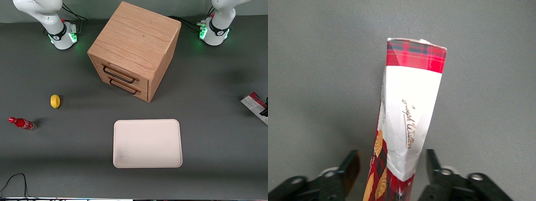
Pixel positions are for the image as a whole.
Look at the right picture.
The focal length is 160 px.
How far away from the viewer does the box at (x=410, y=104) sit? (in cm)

Approximately 11.0 centimeters.

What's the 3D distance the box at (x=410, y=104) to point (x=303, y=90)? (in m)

Roughly 0.162 meters.

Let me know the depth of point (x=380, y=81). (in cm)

Approximately 20.8 centimeters.

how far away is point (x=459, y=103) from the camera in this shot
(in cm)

Roughly 21.7 centimeters.

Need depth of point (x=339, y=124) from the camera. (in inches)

It's 8.3 inches away.

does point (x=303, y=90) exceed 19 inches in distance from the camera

no

